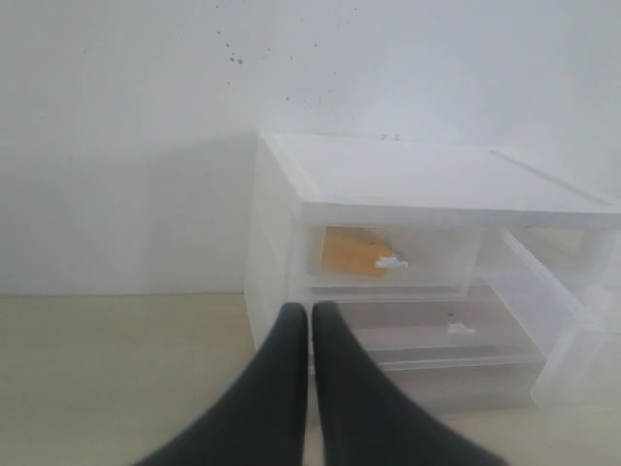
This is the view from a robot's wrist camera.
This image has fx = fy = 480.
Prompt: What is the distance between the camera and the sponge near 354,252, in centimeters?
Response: 41.6 cm.

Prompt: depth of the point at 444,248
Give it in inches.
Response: 17.3 in.

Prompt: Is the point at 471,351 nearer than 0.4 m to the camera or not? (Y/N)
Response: N.

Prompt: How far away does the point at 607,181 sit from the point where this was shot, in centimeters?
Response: 71.4 cm.

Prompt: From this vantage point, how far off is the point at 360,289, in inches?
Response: 16.7 in.

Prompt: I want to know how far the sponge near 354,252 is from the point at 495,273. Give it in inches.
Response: 5.8 in.

